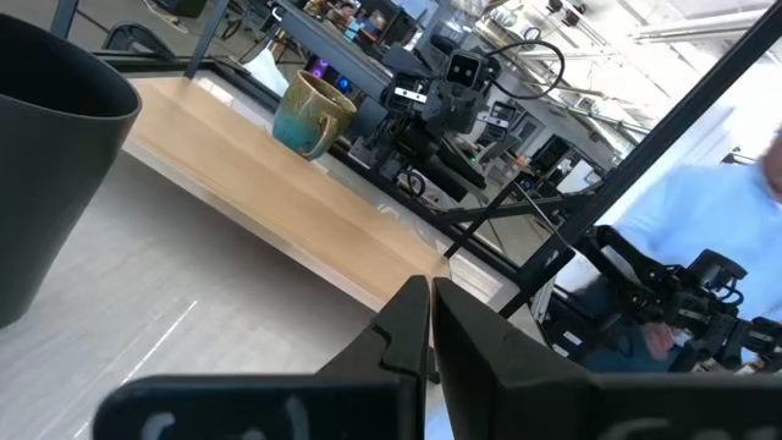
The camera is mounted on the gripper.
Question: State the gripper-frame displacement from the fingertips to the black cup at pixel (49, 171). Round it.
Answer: Head 15cm to the left, 2cm up and 6cm forward.

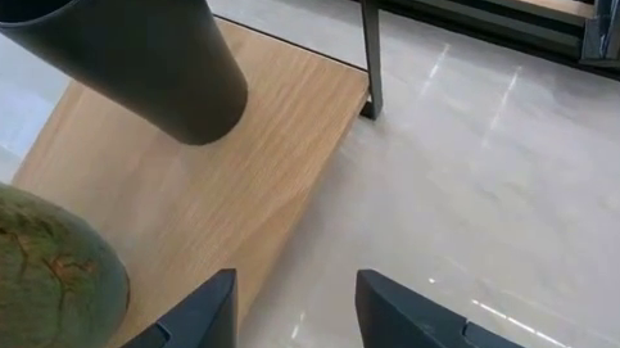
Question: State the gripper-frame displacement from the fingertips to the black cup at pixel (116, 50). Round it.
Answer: Head 7cm to the left, 6cm up and 7cm forward.

